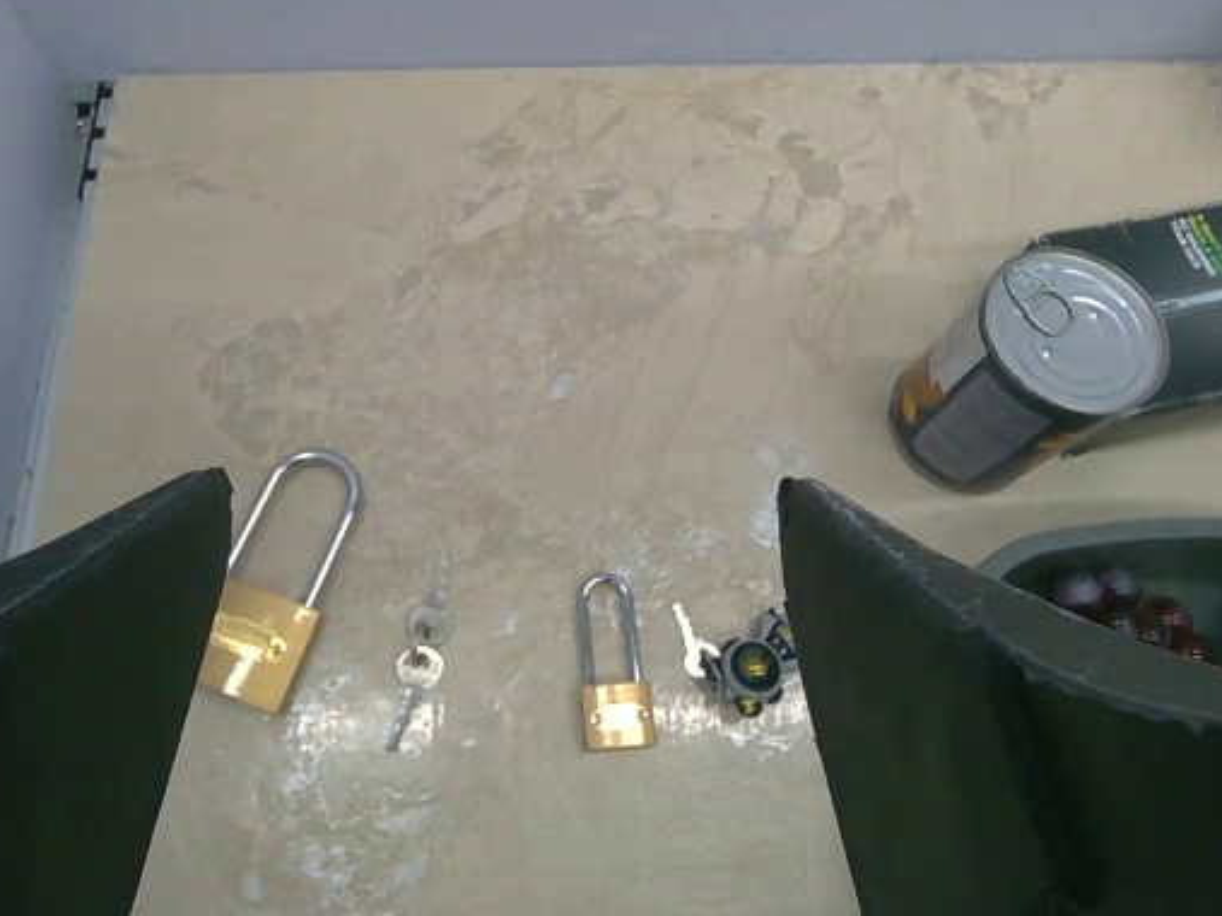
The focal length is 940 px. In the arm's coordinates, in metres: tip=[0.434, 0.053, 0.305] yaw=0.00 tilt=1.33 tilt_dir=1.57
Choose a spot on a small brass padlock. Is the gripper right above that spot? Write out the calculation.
Small brass padlock: pixel (611, 676)
Where the gripper would land: (516, 719)
Offset right in the image ≈ 0.041 m
Offset up in the image ≈ 0.017 m
Image right, in the arm's axes = (cos(yaw), sin(yaw)) = (cos(0.00), sin(0.00)) = (1.000, 0.000)
Image up, in the arm's axes = (-sin(yaw), cos(yaw)) = (0.000, 1.000)
Move = offset right * image right + offset up * image up = 0.041 * (1.000, 0.000) + 0.017 * (0.000, 1.000) = (0.041, 0.017) m
New position = tip + move = (0.434, 0.053) + (0.041, 0.017) = (0.475, 0.070) m
Length of the move = sqrt(0.041^2 + 0.017^2) = 0.044 m
Lined up (within 0.02 m)? 0.044 >= 0.02, so no
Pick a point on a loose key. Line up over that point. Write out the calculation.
Loose key: pixel (413, 671)
Where the gripper would land: (516, 719)
Offset right in the image ≈ -0.045 m
Offset up in the image ≈ 0.019 m
Image right, in the arm's axes = (cos(yaw), sin(yaw)) = (cos(0.00), sin(0.00)) = (1.000, 0.000)
Image up, in the arm's axes = (-sin(yaw), cos(yaw)) = (0.000, 1.000)
Move = offset right * image right + offset up * image up = -0.045 * (1.000, 0.000) + 0.019 * (0.000, 1.000) = (-0.045, 0.019) m
New position = tip + move = (0.434, 0.053) + (-0.045, 0.019) = (0.389, 0.072) m
Length of the move = sqrt((-0.045)^2 + 0.019^2) = 0.049 m
Lined up before the move (within 0.02 m)? 0.049 >= 0.02, so no
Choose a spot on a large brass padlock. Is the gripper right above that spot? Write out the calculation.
Large brass padlock: pixel (278, 591)
Where the gripper would land: (516, 719)
Offset right in the image ≈ -0.107 m
Offset up in the image ≈ 0.052 m
Image right, in the arm's axes = (cos(yaw), sin(yaw)) = (cos(0.00), sin(0.00)) = (1.000, 0.000)
Image up, in the arm's axes = (-sin(yaw), cos(yaw)) = (0.000, 1.000)
Move = offset right * image right + offset up * image up = -0.107 * (1.000, 0.000) + 0.052 * (0.000, 1.000) = (-0.107, 0.052) m
New position = tip + move = (0.434, 0.053) + (-0.107, 0.052) = (0.327, 0.105) m
Length of the move = sqrt((-0.107)^2 + 0.052^2) = 0.119 m
Lined up (within 0.02 m)? 0.119 >= 0.02, so no
